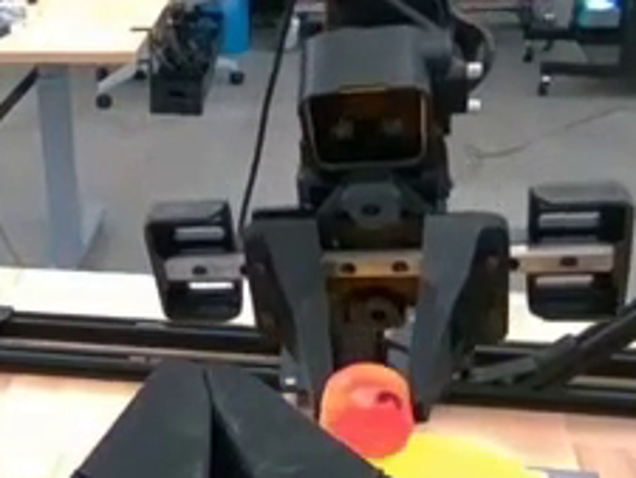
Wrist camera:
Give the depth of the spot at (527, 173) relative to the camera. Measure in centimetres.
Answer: 326.0 cm
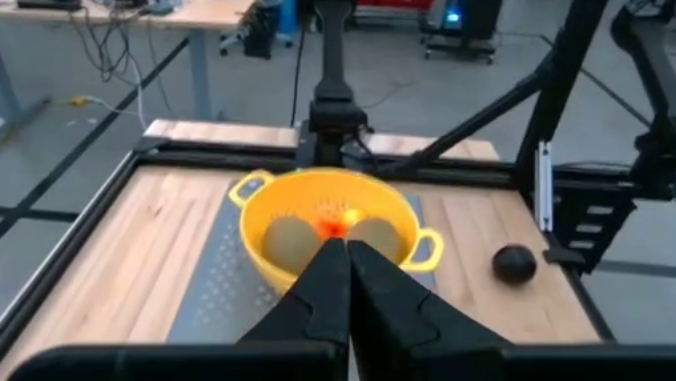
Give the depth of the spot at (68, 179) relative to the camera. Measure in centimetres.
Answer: 213.2 cm
